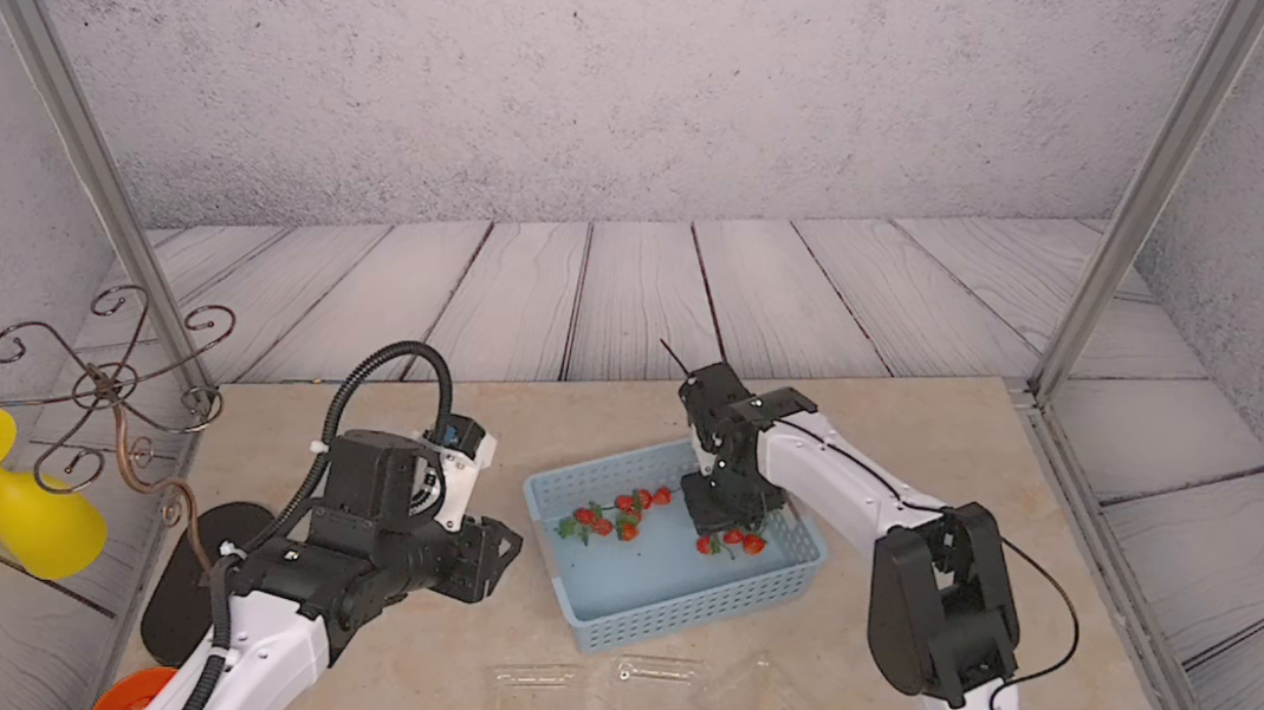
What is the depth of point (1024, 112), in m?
0.97
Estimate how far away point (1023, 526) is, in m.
1.09
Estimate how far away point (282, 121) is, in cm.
97.7
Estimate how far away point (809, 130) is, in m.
1.00
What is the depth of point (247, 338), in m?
1.21
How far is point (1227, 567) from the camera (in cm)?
93.0
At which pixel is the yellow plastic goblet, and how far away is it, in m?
(46, 525), 0.789 m
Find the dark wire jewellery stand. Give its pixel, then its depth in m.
(112, 379), 0.802 m
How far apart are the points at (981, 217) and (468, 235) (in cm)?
62.4
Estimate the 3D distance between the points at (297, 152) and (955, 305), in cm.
84.4
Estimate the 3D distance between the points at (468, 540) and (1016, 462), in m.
0.79
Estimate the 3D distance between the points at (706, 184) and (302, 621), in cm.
72.7
